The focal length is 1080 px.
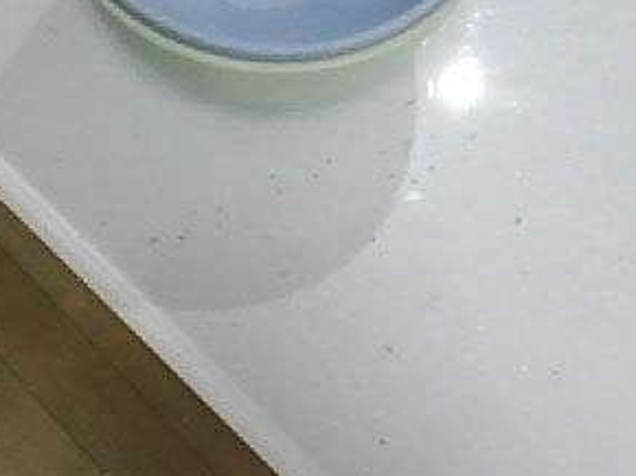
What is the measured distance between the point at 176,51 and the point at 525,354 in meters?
0.137

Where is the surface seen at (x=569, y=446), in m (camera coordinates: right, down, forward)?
(0.073, 0.061, 0.321)

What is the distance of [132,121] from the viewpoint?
1.151 feet

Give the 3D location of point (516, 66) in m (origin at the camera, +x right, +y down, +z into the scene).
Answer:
(0.066, -0.057, 0.371)

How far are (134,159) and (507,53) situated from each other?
0.130 metres

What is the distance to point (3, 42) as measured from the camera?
358 mm

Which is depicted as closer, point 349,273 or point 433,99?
point 349,273

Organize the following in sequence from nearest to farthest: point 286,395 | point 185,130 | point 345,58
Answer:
point 345,58 → point 286,395 → point 185,130

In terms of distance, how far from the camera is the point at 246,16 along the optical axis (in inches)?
13.76

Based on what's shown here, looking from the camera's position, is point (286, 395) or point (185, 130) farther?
point (185, 130)

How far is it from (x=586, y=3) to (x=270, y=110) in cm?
11.6

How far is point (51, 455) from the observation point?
1082 millimetres

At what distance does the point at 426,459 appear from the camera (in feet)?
1.034

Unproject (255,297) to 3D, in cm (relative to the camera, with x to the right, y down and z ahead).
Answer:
(-1.9, 1.8, 33.0)

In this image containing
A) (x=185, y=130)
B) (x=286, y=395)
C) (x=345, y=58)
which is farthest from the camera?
(x=185, y=130)

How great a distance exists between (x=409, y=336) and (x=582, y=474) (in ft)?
0.206

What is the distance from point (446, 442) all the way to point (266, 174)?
101 millimetres

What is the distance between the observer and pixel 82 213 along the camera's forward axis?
336 millimetres

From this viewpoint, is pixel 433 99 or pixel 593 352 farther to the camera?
pixel 433 99

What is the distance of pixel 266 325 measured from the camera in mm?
327

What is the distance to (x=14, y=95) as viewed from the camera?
35.1 cm

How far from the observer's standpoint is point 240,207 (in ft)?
1.122

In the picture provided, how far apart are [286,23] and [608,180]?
0.376 feet
